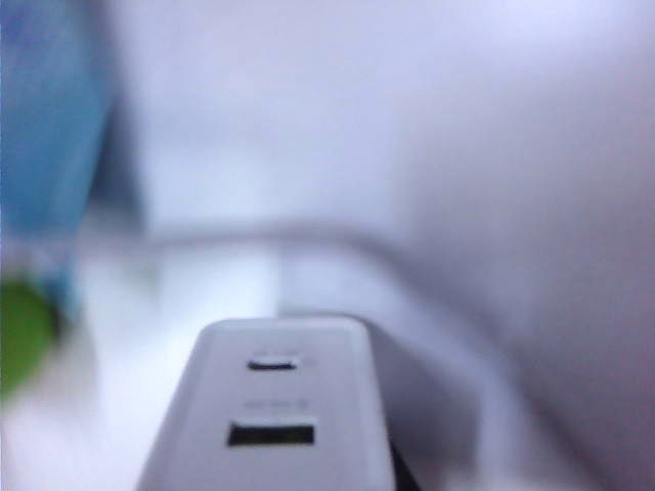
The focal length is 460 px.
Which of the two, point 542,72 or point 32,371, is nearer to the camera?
point 542,72

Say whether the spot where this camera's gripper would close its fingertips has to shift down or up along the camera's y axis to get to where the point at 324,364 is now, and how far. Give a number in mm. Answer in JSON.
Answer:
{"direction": "up", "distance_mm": 18}

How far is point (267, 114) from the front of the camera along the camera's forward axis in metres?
0.087

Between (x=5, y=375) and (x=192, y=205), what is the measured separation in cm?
8.8

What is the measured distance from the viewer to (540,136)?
0.066m

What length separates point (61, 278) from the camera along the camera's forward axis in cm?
14.4

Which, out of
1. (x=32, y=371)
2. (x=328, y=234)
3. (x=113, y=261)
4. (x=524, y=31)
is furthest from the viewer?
(x=32, y=371)

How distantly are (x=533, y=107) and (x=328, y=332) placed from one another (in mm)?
50

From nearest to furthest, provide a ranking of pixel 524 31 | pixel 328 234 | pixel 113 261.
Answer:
pixel 524 31, pixel 328 234, pixel 113 261

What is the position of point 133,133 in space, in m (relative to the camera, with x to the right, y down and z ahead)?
(-0.046, -0.025, 0.107)

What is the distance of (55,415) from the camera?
178mm

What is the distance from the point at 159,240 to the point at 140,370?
0.047 meters

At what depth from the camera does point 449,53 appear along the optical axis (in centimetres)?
6.8

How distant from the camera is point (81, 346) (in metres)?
0.151

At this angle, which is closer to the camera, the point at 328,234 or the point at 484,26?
the point at 484,26

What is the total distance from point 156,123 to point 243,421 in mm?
69

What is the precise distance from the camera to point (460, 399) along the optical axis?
8.6 cm

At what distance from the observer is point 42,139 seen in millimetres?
102

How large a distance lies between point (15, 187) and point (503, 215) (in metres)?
0.097

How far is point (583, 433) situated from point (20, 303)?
0.155 meters

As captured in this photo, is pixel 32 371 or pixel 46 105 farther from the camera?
pixel 32 371

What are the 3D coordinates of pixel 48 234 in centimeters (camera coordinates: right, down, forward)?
(-6.5, -0.2, 10.7)

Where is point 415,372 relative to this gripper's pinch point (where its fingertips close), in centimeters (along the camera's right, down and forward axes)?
(2.5, -1.2, -0.6)

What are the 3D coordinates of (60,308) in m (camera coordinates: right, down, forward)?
(-0.087, 0.021, 0.150)

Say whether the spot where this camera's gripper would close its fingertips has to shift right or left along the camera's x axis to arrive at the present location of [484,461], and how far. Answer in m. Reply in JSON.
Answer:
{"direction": "right", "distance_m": 0.037}

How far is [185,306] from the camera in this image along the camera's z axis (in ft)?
0.388

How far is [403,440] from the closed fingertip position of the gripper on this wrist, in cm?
2.4
